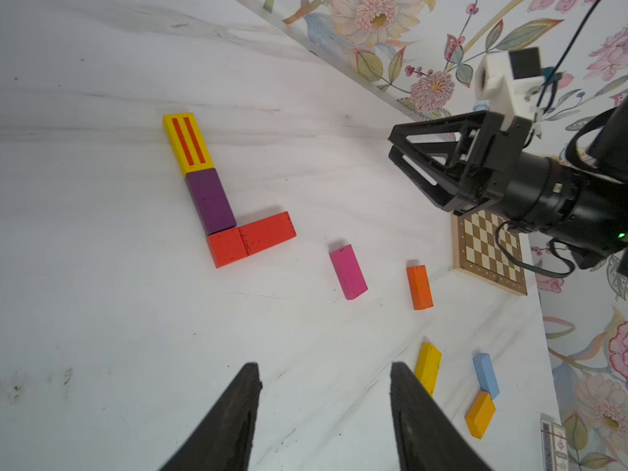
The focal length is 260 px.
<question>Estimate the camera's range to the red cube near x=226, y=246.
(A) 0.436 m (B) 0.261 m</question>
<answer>(B)</answer>
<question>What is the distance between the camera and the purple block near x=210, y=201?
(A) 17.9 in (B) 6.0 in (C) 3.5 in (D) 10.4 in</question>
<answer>(D)</answer>
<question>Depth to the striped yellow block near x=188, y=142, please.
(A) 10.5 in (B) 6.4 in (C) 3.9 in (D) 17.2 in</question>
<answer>(A)</answer>
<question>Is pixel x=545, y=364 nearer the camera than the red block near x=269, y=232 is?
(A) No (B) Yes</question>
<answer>(A)</answer>
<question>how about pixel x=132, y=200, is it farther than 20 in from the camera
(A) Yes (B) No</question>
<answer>(B)</answer>
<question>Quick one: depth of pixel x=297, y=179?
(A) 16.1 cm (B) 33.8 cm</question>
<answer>(B)</answer>
